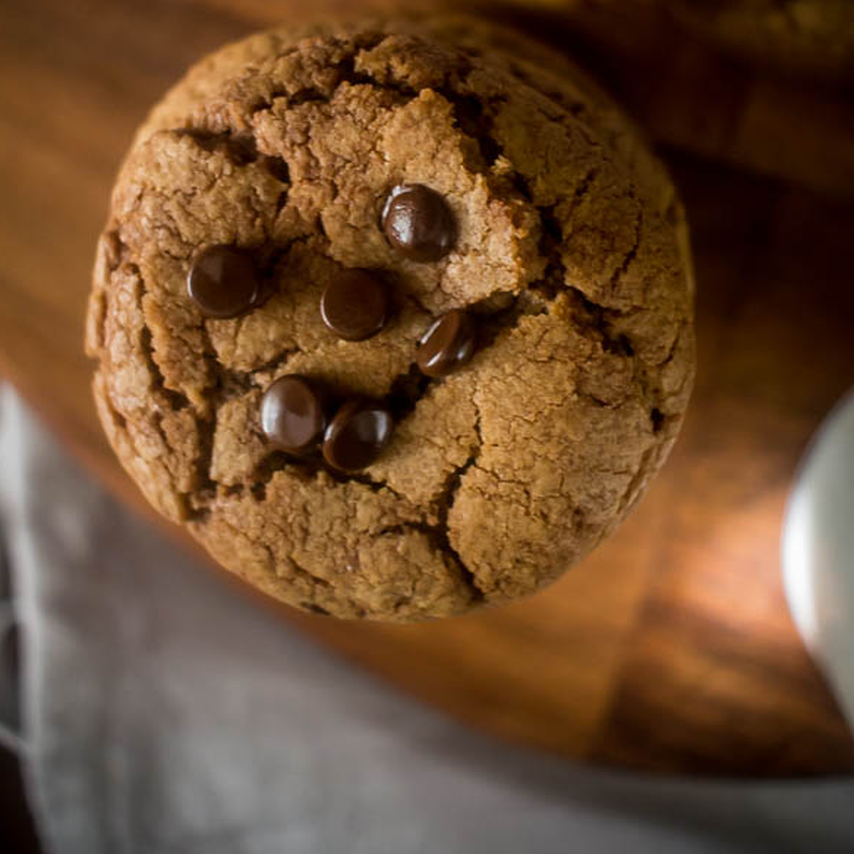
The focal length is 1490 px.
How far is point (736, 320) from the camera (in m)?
0.257
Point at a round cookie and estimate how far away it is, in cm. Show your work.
Pixel: (453, 352)
Edges: (114, 189), (668, 444)
Size in the image = √((668 - 114)² + (444 - 189)²) = 610 px
Physical size ≈ 7.9 cm
Distance = focal length × physical size / size in the image = 1490 × 7.9 / 610 = 19.3 cm
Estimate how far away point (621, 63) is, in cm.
25.8
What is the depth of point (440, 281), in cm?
19.0
